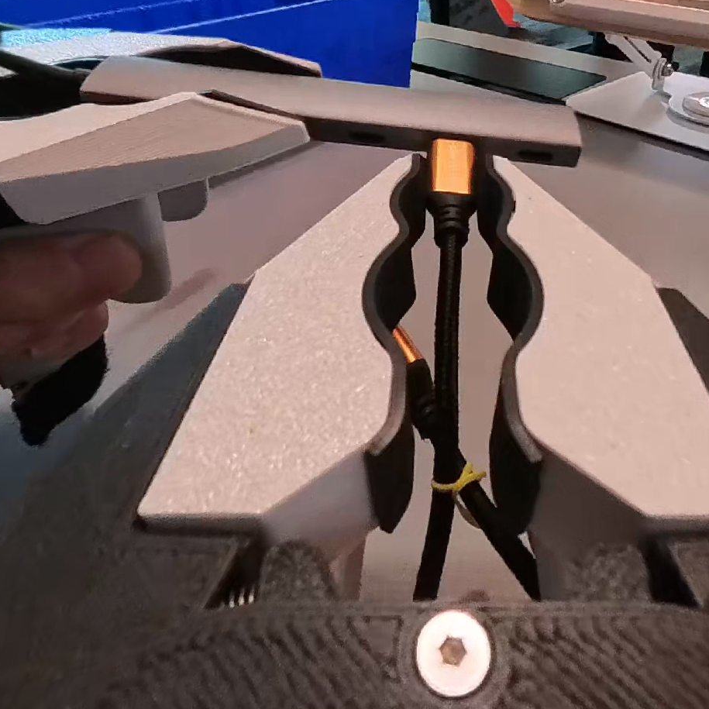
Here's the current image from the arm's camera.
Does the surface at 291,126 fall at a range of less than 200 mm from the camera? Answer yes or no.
Yes
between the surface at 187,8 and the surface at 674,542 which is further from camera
surface at 187,8
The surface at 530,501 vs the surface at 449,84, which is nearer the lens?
surface at 530,501
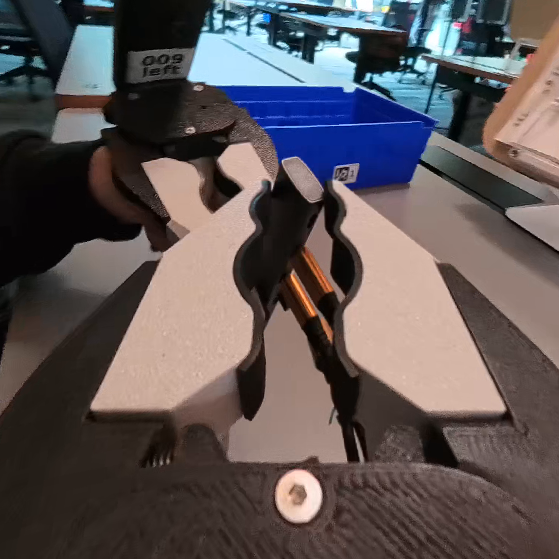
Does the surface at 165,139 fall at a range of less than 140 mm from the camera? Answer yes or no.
No
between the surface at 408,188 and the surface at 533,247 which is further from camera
surface at 408,188
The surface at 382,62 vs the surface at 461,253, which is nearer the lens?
surface at 461,253
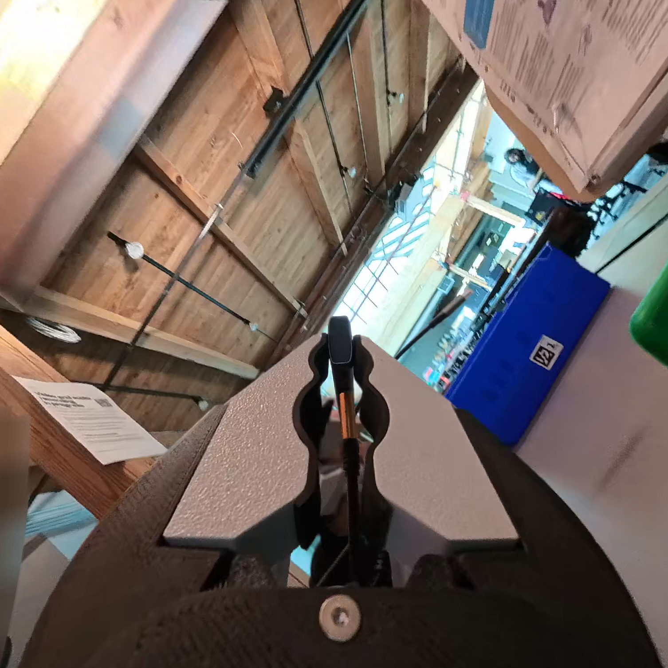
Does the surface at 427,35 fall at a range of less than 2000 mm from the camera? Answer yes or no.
No
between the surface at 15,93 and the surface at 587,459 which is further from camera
surface at 15,93
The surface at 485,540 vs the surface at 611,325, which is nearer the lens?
surface at 485,540
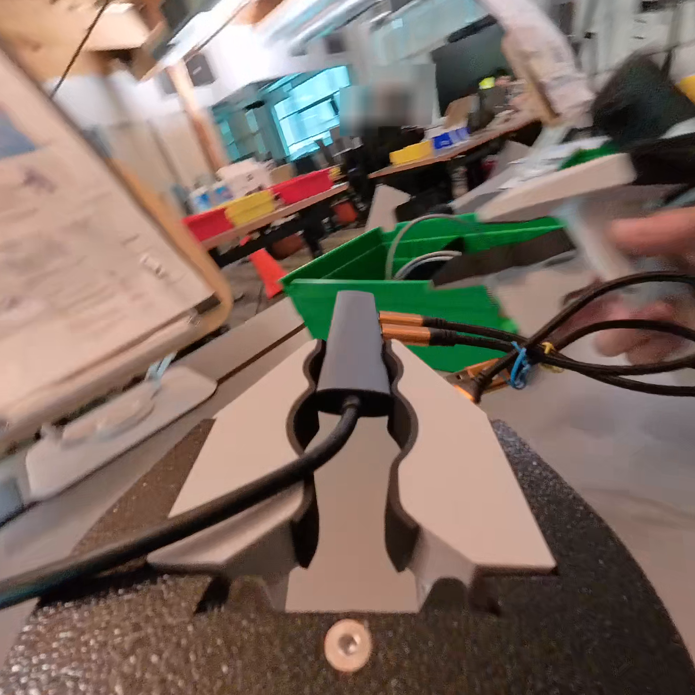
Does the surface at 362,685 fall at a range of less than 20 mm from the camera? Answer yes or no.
No
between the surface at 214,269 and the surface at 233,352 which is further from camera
surface at 233,352
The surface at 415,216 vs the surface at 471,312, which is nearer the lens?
surface at 471,312
